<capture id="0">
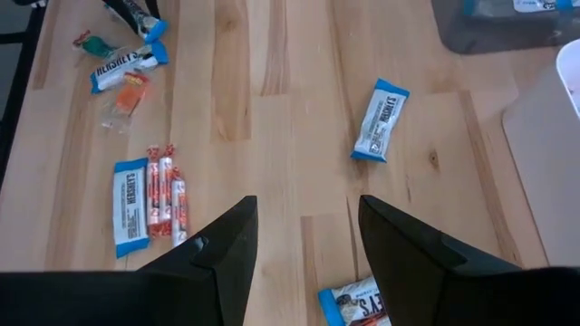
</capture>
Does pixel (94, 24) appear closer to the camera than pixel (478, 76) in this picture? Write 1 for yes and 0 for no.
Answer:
0
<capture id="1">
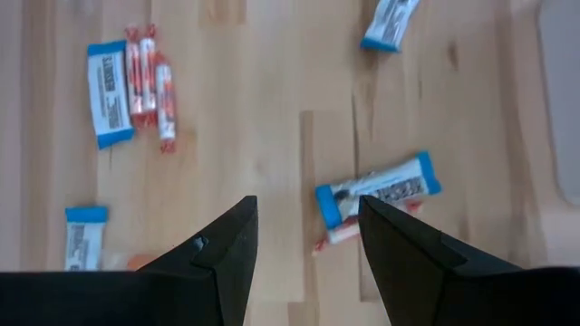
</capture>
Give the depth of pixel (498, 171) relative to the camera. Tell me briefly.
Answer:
That's 23.0 centimetres.
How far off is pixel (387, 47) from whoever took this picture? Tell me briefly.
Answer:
Close to 23.3 centimetres.
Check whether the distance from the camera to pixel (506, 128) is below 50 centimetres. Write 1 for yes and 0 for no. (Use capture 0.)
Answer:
1
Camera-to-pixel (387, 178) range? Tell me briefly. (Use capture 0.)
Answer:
That's 27.0 centimetres.
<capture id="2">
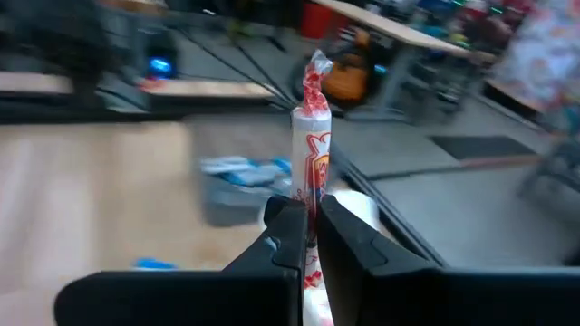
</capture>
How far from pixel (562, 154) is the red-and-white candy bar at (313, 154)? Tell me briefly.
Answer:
It's about 341.9 centimetres.
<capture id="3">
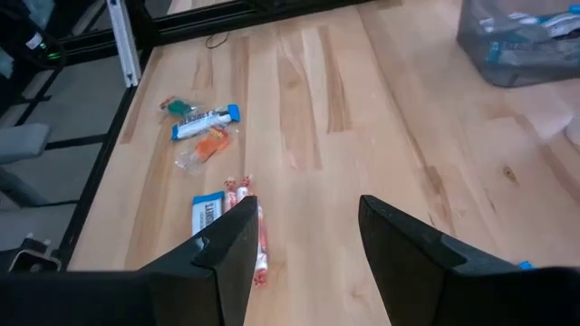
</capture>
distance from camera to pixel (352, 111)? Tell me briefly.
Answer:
35.5 centimetres.
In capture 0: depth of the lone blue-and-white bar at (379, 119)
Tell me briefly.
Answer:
Close to 27.4 centimetres.
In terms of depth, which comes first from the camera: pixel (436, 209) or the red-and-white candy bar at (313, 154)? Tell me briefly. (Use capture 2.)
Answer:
The red-and-white candy bar at (313, 154) sits closer.
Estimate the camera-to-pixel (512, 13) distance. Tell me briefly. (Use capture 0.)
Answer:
About 24.4 centimetres.
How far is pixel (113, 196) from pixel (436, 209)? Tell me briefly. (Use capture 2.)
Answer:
About 207.0 centimetres apart.
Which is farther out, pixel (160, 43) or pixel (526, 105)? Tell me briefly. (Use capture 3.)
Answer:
That's pixel (160, 43).
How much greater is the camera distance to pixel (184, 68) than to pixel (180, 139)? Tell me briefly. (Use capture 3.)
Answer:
Roughly 9.9 centimetres farther from the camera.
